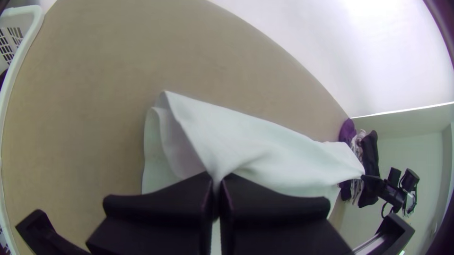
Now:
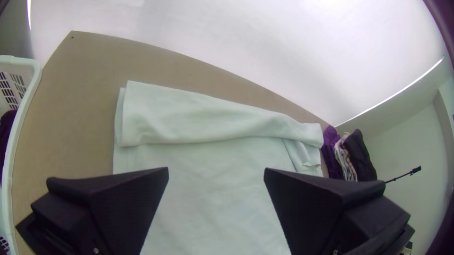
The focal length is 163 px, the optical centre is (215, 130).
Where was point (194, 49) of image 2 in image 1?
[233, 6]
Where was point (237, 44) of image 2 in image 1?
[283, 11]
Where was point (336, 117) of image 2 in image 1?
[354, 108]
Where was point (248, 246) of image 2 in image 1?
hidden
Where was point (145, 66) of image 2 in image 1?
[182, 13]
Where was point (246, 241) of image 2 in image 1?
hidden
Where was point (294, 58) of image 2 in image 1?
[336, 42]
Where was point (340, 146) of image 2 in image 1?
[357, 143]
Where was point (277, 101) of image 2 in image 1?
[312, 82]
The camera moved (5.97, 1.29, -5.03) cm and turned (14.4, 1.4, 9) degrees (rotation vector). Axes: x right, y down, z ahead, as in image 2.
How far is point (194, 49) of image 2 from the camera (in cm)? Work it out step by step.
In image 1: (233, 6)
Lens distortion: too large to triangulate
Estimated depth ~ 47.1 cm
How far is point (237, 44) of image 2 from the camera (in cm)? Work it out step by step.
In image 1: (283, 11)
Lens distortion: too large to triangulate
Estimated depth ~ 45.8 cm
